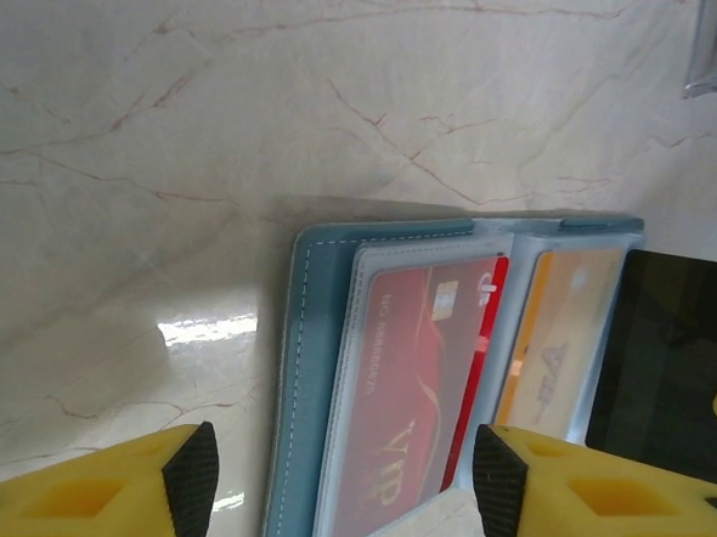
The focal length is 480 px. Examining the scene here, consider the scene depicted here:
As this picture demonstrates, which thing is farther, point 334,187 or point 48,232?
point 334,187

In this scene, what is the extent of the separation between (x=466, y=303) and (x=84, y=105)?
0.333 feet

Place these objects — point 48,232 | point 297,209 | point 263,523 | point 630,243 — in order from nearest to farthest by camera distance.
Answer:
point 48,232 → point 297,209 → point 263,523 → point 630,243

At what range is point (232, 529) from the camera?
129mm

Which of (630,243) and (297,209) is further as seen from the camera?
(630,243)

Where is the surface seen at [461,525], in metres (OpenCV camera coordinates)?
(0.043, 0.108, 0.201)

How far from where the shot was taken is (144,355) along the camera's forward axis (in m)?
0.10

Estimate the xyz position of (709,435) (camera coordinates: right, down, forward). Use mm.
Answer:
(126, 60, 174)

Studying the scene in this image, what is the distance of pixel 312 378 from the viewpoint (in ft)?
0.37

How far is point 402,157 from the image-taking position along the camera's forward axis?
0.393 feet

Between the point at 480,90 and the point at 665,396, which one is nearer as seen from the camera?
the point at 480,90

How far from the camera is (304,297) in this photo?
0.11 m

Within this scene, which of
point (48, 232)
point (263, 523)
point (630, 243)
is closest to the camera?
point (48, 232)

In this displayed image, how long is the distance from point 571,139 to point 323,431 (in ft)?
0.39

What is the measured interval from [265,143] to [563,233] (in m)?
0.10

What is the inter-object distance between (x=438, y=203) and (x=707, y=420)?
5.27 inches

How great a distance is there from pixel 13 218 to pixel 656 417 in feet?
0.71

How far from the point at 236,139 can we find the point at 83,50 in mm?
30

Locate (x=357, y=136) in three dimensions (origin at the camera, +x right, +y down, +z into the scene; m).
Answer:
(0.000, -0.030, 0.111)

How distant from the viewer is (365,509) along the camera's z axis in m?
0.14

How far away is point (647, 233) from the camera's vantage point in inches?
8.08

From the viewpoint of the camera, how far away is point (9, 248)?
0.259 feet

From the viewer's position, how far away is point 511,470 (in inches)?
2.96
